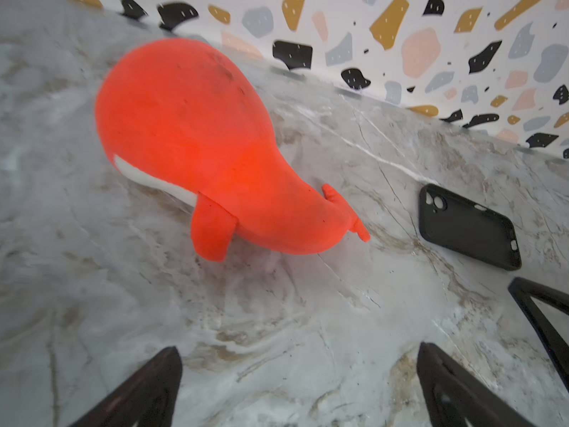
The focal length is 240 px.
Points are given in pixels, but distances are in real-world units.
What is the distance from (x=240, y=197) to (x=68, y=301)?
139 millimetres

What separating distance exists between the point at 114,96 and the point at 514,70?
1.631 feet

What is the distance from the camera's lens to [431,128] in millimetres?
366

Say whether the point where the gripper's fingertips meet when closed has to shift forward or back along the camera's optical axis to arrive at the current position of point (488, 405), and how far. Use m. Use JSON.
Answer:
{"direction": "back", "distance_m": 0.034}

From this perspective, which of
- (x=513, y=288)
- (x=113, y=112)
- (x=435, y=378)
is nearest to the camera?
(x=435, y=378)

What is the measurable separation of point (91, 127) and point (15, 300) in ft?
0.465

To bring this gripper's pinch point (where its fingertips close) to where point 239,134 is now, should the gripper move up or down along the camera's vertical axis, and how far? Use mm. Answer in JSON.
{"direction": "up", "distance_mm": 105}

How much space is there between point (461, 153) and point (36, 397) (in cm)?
51.5

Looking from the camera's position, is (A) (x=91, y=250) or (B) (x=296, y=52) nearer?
(A) (x=91, y=250)

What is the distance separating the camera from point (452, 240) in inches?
11.13

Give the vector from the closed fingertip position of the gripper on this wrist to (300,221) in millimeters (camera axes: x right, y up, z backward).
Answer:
(7, 49, -91)

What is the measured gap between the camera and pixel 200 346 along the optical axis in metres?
0.182

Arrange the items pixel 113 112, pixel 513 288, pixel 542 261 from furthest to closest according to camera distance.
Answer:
pixel 542 261
pixel 513 288
pixel 113 112

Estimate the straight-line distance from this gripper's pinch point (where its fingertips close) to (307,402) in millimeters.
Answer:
124

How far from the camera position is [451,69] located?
0.348 meters

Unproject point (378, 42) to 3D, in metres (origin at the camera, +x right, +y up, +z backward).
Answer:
(0.128, 0.216, -0.327)

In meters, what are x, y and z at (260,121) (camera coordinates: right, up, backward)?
(-0.017, 0.064, -0.183)

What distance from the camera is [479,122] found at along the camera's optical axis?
0.417 m

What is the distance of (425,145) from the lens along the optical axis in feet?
1.136

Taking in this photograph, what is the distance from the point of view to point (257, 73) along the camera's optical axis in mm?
318

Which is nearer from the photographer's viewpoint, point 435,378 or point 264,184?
point 435,378

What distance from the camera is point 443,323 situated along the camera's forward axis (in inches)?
9.30

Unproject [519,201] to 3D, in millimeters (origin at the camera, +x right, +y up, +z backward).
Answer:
(366, 18, -351)

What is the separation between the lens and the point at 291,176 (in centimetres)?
18.6

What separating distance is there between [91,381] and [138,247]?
8.7 centimetres

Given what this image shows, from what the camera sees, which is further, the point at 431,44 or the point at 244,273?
the point at 431,44

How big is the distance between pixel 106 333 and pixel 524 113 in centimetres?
63.2
